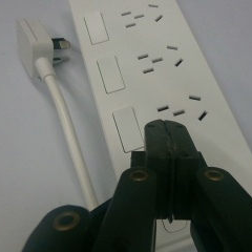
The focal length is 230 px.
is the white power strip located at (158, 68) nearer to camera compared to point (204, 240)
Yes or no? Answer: No.
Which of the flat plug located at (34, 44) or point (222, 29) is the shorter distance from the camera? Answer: flat plug located at (34, 44)
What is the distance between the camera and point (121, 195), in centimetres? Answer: 6.4
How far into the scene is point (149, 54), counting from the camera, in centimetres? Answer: 16.9
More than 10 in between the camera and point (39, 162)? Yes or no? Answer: No.
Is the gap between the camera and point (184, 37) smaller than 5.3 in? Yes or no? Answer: No.
